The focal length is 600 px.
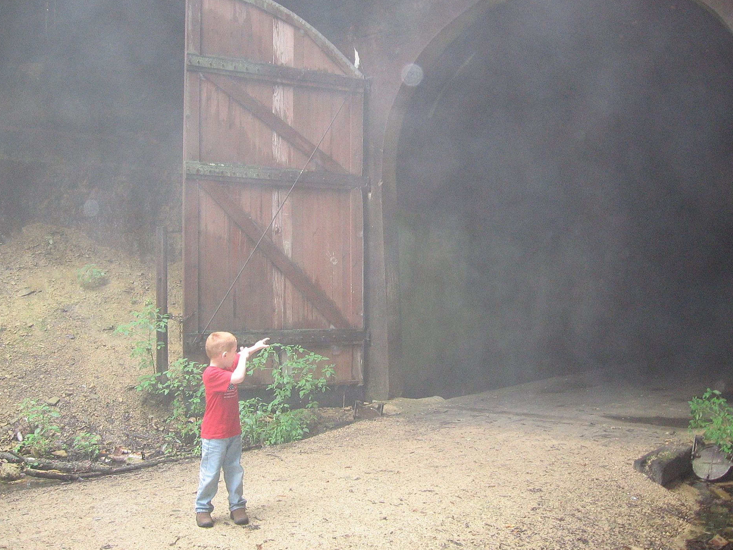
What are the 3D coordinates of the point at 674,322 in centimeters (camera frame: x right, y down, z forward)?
(562, 86, 1089)

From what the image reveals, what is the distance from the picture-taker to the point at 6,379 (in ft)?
16.4

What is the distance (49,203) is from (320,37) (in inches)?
157

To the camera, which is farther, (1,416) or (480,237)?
(480,237)

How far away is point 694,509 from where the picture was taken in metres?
3.03

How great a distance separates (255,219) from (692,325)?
364 inches

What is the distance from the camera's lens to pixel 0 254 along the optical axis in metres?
6.52

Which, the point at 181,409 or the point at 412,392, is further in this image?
the point at 412,392

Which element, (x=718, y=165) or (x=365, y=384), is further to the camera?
(x=718, y=165)

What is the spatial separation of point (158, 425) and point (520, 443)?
9.31 ft

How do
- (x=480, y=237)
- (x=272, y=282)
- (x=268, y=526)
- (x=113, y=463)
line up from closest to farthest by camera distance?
(x=268, y=526), (x=113, y=463), (x=272, y=282), (x=480, y=237)

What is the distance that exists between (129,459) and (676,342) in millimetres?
9601

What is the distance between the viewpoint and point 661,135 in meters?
9.35

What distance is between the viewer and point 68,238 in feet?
23.0

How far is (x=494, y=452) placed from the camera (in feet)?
12.8

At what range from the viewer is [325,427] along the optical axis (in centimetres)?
494

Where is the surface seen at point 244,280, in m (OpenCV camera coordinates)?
(-1.06, 0.04, 5.17)

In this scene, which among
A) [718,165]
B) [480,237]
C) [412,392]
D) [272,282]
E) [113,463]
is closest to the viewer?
[113,463]

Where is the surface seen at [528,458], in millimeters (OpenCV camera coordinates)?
(1000, 1137, 3699)

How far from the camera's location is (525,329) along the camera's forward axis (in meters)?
8.28

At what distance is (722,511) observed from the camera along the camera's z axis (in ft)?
9.97

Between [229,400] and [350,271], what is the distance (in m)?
2.90

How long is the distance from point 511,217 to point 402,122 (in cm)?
279
